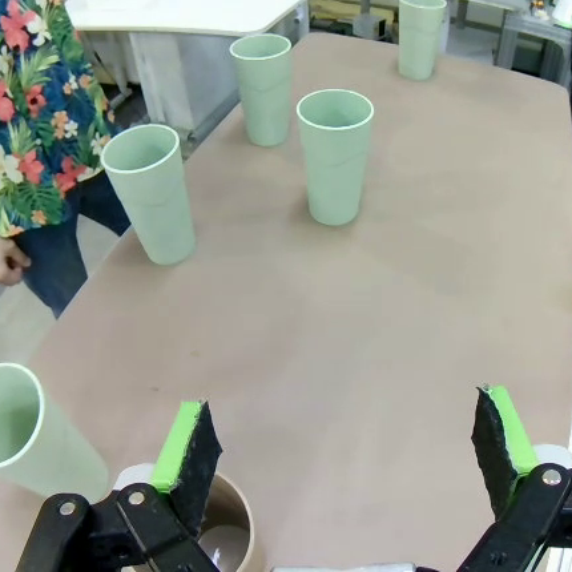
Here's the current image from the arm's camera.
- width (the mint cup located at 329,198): 7.3 cm
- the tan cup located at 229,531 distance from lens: 38.3 cm
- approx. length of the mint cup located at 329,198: 17.4 cm
